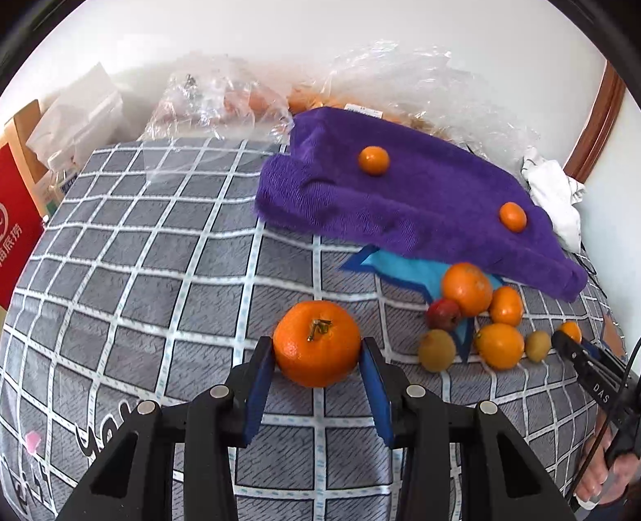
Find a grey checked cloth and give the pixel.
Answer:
(156, 261)

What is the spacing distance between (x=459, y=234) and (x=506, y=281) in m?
0.088

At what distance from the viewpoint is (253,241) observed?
0.164 meters

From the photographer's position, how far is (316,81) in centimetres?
32.9

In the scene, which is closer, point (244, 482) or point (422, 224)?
point (244, 482)

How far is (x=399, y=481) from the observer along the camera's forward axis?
8.5 centimetres

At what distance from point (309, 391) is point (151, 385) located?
86 millimetres

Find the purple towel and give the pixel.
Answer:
(423, 204)

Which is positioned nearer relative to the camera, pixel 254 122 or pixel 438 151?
pixel 254 122

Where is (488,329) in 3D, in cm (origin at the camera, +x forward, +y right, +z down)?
(14.1, 11.6, 4.5)

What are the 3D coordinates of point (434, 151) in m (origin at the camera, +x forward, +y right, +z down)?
(0.312, 0.163, -0.158)

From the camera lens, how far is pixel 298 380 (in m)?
0.099

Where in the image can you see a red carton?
(10, 240)

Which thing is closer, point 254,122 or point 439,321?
point 439,321

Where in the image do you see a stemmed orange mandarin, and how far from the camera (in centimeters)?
(316, 343), 9.6 centimeters

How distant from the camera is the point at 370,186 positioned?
0.766 feet

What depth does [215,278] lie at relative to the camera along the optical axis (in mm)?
149

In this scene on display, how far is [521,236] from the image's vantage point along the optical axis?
257 mm

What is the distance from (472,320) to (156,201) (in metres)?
0.279

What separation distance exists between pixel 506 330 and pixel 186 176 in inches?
11.69

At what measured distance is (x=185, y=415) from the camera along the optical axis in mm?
61
